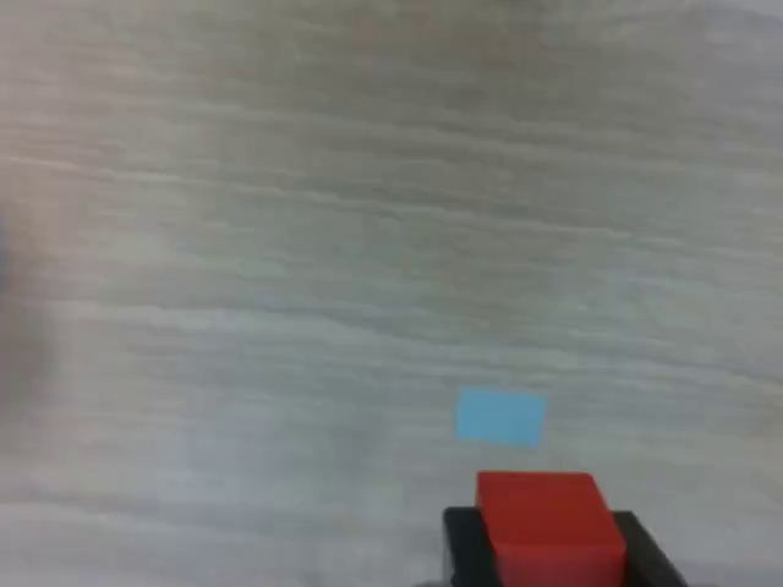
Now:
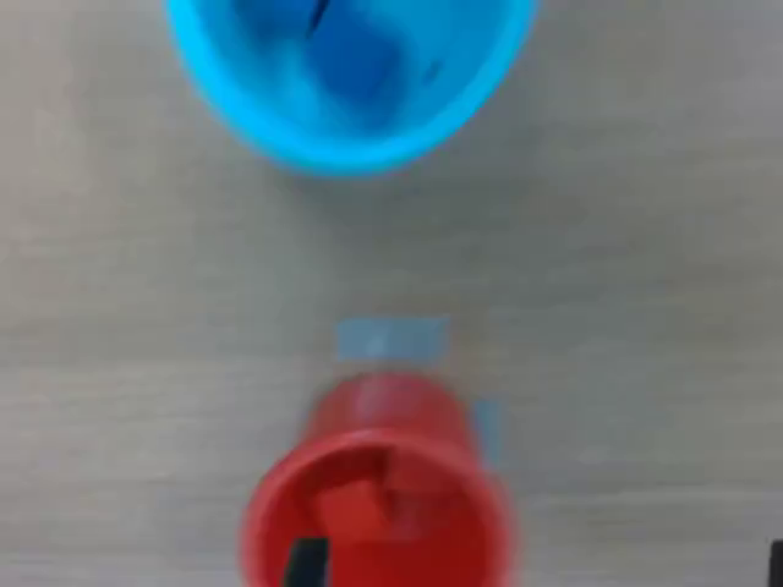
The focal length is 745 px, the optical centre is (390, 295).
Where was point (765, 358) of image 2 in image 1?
[370, 140]
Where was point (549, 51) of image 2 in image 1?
out of view
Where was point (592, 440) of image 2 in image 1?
[131, 232]
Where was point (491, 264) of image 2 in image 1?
out of view
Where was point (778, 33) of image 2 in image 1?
out of view
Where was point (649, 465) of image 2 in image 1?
[212, 280]
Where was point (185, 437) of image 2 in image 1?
out of view
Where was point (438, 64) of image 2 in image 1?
out of view
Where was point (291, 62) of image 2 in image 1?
out of view
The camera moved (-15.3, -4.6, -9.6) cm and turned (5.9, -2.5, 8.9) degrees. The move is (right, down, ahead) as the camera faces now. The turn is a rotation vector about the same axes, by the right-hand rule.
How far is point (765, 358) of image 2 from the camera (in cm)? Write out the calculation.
Match in image 1: (370, 140)
Lens distortion: small
Without the rotation = (370, 140) rotated by (-5.9, 2.5, -8.9) degrees = (385, 221)
Parallax in x = 385 - 765 = -380 px
Pixels from centre = 385 - 390 = -5 px
Depth = (focal length * move right - pixels from centre * move ahead) / parallax = (745 * (-15.3) - (-5) * (-9.6)) / (-380) = (-11398.5 - 48) / (-380) = -11446.5 / (-380) = 30.1 cm
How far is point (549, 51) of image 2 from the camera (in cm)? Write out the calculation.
Match in image 1: out of view, so can't triangulate
Estimated depth: about 27.0 cm
